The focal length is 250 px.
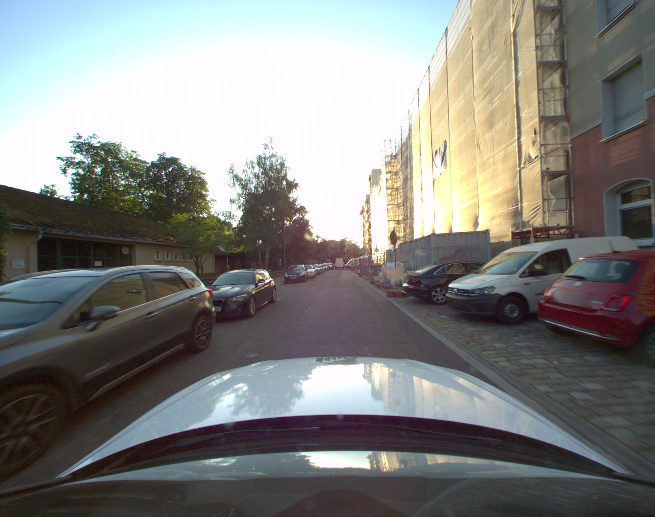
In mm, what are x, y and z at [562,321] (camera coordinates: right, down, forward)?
(3745, 990, 3949)

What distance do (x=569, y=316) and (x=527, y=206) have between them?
915 cm

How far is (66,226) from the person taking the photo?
574 inches

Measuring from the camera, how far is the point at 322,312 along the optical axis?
7.78 metres

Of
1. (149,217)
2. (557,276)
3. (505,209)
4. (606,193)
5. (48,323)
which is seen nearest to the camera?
(48,323)

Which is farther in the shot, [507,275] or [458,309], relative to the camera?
[458,309]

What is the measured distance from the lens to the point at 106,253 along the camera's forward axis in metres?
19.0

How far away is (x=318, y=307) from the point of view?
8.71 m

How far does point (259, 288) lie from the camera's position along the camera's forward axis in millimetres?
8401

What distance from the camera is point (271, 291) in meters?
9.48

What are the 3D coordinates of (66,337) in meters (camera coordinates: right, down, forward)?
(-2.43, 0.73, 2.42)

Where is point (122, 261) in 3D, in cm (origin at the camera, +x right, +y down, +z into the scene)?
(-1492, 21, 1882)

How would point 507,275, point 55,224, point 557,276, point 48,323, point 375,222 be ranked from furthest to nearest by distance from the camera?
point 375,222 > point 55,224 > point 507,275 > point 557,276 > point 48,323

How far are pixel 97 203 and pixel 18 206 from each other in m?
19.7

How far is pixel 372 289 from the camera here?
13.8 m

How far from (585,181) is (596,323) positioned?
28.2 feet

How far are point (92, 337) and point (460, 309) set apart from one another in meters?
6.54

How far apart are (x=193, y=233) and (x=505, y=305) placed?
20.9m

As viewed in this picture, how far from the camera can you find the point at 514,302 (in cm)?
546

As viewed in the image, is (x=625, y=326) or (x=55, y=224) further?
(x=55, y=224)

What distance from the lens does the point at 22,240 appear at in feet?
40.2

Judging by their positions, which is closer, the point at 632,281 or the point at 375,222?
the point at 632,281

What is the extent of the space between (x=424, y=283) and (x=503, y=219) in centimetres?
848
